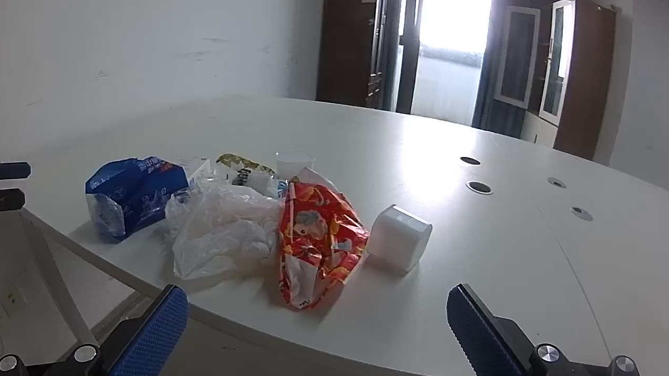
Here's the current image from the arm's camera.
How far into the scene is the red-orange wrapper at column 317, row 234, counting from the camera in metres? A rough figure will do. Number only.

0.37

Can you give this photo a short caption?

Crumpled packaging at a table's edge

Could a parallel gripper set to 0.06 m close around the red-orange wrapper at column 317, row 234?

No.

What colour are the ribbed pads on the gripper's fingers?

Dark blue

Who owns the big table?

The photo doesn't show who owns it, so I can't tell.

